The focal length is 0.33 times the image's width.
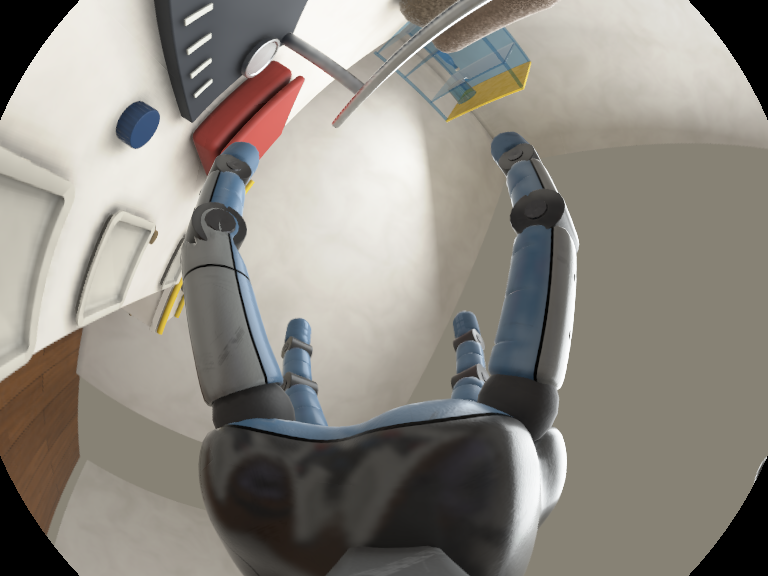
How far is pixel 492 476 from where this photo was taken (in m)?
0.022

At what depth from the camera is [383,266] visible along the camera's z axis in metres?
2.059

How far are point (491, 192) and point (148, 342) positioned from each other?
3.638 metres

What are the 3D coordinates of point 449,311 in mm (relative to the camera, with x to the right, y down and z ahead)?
(671, 241, 2522)

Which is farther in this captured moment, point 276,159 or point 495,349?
point 276,159

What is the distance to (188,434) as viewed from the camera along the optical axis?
4.293 ft

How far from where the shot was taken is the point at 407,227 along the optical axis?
2140 millimetres

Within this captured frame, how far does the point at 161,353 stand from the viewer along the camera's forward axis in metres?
1.216

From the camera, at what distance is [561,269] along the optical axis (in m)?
0.047

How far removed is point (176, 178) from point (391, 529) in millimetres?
528

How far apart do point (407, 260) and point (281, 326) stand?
1.173 meters

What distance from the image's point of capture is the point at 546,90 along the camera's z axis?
64.33 inches

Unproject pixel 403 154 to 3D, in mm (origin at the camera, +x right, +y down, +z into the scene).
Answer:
(174, -1191, 2036)

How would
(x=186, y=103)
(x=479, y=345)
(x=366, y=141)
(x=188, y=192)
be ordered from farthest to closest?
(x=366, y=141)
(x=188, y=192)
(x=186, y=103)
(x=479, y=345)

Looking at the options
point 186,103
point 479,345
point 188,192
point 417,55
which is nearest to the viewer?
point 479,345

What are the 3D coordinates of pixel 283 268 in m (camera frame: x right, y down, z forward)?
(-0.693, -0.134, 1.646)

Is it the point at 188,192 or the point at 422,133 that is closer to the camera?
the point at 188,192

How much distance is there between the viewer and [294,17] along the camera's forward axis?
194 millimetres

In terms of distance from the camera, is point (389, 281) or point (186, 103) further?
point (389, 281)

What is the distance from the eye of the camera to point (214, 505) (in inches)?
0.93

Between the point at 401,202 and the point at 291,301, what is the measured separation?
1215mm

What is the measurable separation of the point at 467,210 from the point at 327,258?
5.285ft

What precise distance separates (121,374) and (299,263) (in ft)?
5.435
